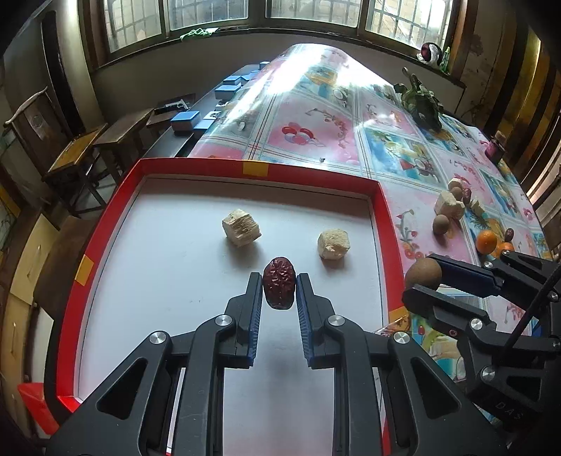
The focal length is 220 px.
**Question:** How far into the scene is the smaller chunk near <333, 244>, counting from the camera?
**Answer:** about 17.1 cm

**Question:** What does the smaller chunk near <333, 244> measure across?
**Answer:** about 2.7 cm

